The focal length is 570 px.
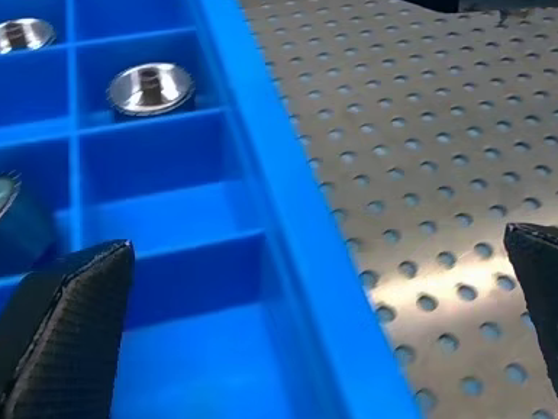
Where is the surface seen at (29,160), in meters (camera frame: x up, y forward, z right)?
(0.016, 0.188, -0.083)

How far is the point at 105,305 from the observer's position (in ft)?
0.293

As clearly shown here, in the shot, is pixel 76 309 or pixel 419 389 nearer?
pixel 76 309

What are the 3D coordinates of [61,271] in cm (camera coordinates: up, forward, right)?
(-0.9, 8.3, -3.1)

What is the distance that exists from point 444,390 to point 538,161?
0.402 feet

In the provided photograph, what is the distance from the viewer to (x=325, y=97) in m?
0.274

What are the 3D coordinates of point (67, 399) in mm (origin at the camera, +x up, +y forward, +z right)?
(-24, 74, -27)

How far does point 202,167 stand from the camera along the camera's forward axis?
212 mm

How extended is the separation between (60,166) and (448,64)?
8.03 inches

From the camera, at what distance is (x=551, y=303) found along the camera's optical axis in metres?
0.092

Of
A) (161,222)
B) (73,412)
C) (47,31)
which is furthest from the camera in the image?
(47,31)

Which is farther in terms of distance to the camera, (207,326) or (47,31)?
(47,31)

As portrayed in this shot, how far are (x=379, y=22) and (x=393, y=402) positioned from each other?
0.843ft

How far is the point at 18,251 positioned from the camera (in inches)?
6.93

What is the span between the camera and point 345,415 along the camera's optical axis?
11.3cm

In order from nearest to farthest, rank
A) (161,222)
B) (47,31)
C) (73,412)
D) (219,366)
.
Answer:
1. (73,412)
2. (219,366)
3. (161,222)
4. (47,31)

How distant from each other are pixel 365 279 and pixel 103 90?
13.0 cm

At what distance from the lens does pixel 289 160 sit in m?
0.157

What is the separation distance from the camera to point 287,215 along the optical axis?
0.472 ft

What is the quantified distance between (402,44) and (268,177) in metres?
0.192

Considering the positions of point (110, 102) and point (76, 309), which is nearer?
point (76, 309)

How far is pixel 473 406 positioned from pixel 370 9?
23.4 centimetres

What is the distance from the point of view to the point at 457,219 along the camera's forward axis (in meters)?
0.231
